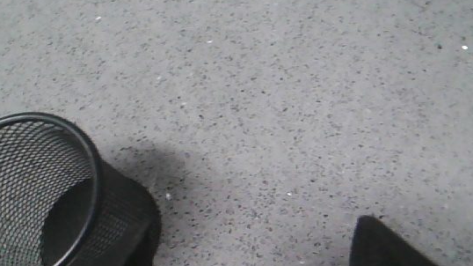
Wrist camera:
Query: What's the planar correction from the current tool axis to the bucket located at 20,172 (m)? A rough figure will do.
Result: Left: 0.14 m, then down: 0.04 m
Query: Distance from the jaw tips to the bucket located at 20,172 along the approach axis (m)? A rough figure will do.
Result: About 0.14 m
